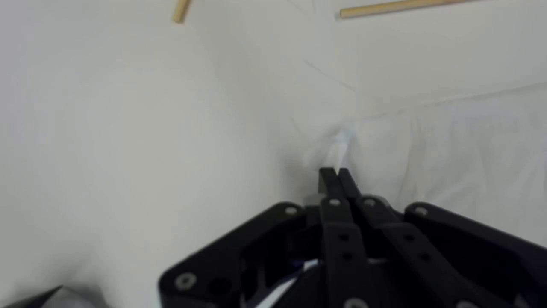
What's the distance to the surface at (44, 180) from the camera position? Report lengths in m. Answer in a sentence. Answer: The surface at (44, 180) has a depth from the camera of 0.190m.
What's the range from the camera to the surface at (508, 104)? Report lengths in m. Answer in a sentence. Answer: Judging by eye, the surface at (508, 104) is 0.187m from the camera.
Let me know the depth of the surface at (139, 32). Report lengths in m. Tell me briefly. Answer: The depth of the surface at (139, 32) is 0.192m.
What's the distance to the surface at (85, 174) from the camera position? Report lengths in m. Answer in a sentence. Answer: Relative to the camera, the surface at (85, 174) sits at a depth of 0.190m.
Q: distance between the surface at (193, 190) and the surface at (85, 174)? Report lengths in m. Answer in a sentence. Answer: distance from the surface at (193, 190) to the surface at (85, 174) is roughly 0.067m
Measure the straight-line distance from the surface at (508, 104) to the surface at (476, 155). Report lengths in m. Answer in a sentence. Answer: The surface at (508, 104) and the surface at (476, 155) sit about 0.036m from each other.
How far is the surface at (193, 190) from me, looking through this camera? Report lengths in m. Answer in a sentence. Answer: The camera sees the surface at (193, 190) at a depth of 0.189m.
